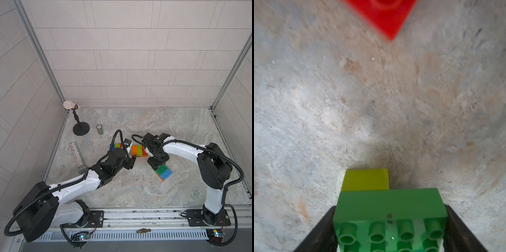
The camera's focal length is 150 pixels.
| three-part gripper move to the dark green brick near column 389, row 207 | 0.0 inches to the right, 0.6 inches up, 0.3 inches back |
